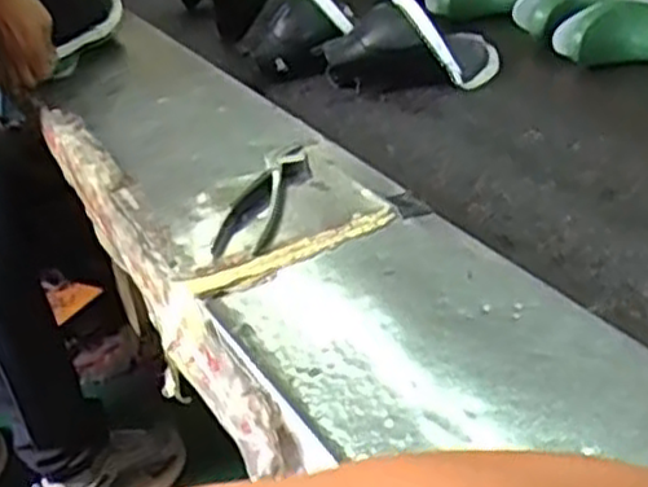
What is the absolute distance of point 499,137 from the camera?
989 mm

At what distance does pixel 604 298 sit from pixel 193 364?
33.0 centimetres

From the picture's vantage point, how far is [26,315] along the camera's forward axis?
1.641 m

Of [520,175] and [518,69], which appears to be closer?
[520,175]

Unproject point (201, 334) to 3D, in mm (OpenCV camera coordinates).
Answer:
(-94, 70, 697)

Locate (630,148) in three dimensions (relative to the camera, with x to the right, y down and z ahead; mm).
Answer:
(326, -101, 955)

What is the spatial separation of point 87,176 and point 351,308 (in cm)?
39.7

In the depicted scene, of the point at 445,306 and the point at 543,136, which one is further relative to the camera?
the point at 543,136

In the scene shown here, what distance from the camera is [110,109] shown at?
1.129m

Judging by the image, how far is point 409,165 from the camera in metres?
0.957

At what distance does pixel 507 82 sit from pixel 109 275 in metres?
1.158

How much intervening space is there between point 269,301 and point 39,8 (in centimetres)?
57.8

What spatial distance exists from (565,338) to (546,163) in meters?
0.360

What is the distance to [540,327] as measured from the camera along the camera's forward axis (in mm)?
630

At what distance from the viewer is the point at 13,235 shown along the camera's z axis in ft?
4.694

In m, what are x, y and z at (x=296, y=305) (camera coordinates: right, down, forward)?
(-0.021, 0.047, 0.691)

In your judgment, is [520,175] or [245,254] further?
[520,175]

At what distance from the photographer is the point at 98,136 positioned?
99.0 cm

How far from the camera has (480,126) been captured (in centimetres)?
101.9

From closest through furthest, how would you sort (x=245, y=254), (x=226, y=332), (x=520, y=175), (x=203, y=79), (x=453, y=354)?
(x=453, y=354), (x=226, y=332), (x=245, y=254), (x=520, y=175), (x=203, y=79)

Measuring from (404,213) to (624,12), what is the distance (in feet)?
1.676

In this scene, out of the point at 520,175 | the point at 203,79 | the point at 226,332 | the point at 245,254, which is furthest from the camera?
the point at 203,79

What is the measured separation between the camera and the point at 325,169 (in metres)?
0.895
